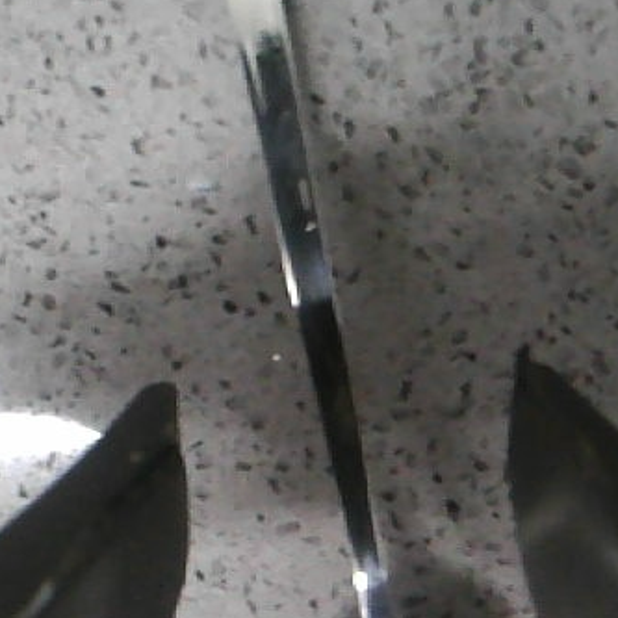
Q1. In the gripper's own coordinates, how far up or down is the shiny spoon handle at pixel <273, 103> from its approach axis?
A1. Go 3.4 cm up.

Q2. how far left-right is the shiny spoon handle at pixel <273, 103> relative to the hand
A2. Looks like 1.2 cm to the left.

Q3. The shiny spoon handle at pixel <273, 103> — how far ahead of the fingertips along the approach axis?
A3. 3.9 cm along the approach axis.

